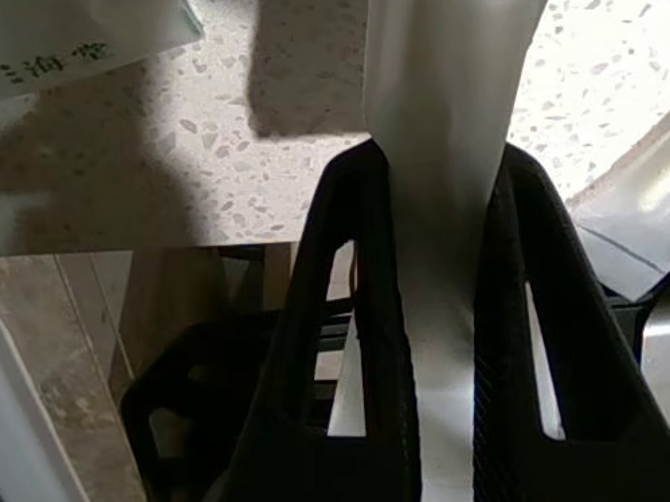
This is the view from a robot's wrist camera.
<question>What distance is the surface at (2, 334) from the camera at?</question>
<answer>27.8 in</answer>
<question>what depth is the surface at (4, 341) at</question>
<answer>28.0 in</answer>
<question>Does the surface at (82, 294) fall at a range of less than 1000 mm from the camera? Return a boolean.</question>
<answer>true</answer>
